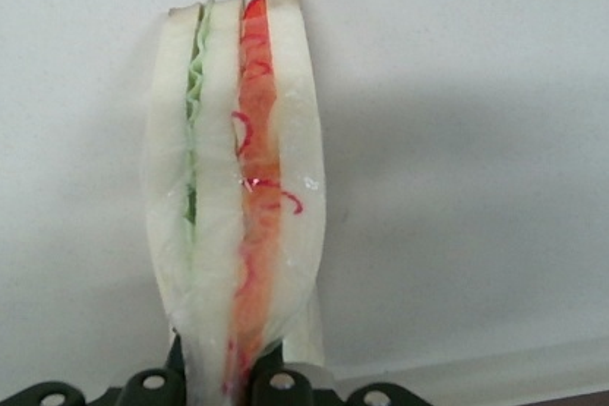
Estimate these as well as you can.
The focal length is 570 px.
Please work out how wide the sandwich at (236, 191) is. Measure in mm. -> 47 mm
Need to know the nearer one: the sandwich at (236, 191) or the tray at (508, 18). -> the sandwich
